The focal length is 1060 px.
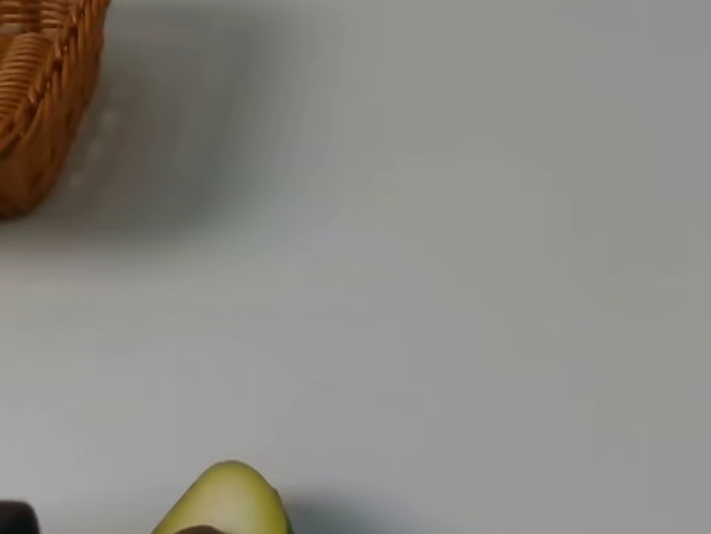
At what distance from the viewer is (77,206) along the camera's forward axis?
53.6 cm

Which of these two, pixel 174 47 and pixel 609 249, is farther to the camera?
pixel 174 47

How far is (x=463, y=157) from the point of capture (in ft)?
1.75

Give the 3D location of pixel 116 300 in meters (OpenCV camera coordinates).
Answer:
(-0.108, 0.015, 0.494)

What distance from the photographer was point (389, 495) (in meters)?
0.41

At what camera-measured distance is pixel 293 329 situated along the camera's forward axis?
47.3cm

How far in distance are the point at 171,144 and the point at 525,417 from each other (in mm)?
243

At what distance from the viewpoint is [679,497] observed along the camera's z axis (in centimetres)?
40.2

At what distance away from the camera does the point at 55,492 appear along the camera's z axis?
0.43 m

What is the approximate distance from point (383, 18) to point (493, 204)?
162mm

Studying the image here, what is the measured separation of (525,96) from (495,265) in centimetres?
11.9

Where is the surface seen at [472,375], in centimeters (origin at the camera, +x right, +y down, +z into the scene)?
(4.9, 4.6, 44.8)

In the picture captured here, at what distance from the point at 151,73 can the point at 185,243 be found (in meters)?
0.13

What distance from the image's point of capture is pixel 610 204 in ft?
1.65

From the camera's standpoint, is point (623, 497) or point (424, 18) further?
point (424, 18)

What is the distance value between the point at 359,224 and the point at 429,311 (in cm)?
6.4

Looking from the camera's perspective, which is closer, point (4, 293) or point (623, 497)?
point (623, 497)

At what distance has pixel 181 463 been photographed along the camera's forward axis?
43.4cm

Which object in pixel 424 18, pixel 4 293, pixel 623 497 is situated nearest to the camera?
pixel 623 497

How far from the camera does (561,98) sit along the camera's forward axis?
1.825ft

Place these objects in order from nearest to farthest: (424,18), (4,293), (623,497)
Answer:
(623,497) → (4,293) → (424,18)

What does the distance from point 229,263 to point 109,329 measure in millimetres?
61

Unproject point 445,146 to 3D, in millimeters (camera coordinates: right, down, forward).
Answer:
(46, -61, 540)
